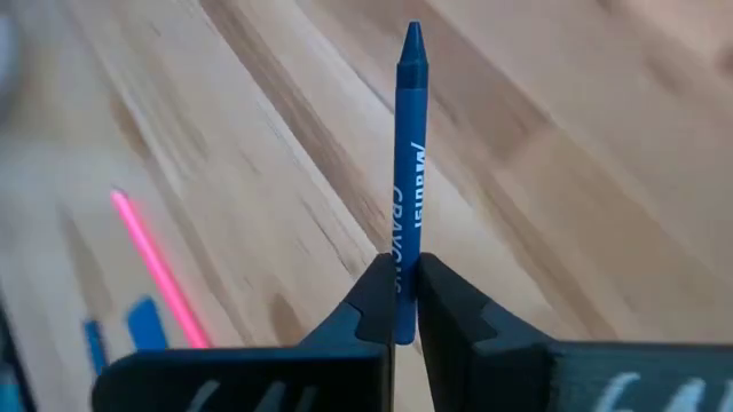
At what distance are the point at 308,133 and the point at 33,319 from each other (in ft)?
0.969

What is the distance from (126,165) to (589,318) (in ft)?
0.915

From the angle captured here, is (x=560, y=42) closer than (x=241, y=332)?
Yes

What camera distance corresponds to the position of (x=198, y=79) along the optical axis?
221 millimetres

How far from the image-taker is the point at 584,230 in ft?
0.434

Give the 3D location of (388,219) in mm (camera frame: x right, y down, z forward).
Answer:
(7, 5, 164)

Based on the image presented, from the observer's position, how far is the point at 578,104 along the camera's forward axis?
0.440 ft

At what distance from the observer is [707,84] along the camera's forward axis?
119 millimetres

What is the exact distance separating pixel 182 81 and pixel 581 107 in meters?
0.218

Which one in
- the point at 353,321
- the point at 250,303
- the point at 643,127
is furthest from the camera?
the point at 250,303

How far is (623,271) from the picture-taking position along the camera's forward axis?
0.416ft

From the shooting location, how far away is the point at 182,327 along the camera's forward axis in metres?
0.219

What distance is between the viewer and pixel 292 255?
186 mm

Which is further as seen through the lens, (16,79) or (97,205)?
(16,79)

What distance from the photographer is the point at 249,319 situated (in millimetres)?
197

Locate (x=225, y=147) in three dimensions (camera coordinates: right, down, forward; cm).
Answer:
(-8.4, -3.4, 20.9)

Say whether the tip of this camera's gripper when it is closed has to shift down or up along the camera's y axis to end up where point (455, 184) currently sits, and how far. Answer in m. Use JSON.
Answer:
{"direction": "up", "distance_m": 0.028}

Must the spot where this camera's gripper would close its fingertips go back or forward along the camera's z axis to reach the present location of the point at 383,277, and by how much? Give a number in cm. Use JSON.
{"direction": "back", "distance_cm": 2.1}

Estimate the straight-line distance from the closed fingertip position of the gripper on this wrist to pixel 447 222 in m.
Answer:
0.050

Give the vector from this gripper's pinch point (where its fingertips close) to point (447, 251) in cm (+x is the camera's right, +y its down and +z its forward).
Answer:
(2.0, 0.0, 4.4)

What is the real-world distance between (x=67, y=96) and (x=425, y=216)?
305 mm

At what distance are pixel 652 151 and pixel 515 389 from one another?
4.61 inches

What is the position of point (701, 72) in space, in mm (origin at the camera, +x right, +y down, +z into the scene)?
(106, -44, 119)

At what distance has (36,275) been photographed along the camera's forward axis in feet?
0.974

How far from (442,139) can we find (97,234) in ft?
0.830

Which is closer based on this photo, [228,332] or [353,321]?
[353,321]

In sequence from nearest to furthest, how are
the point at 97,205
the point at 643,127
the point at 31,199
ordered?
the point at 643,127
the point at 97,205
the point at 31,199
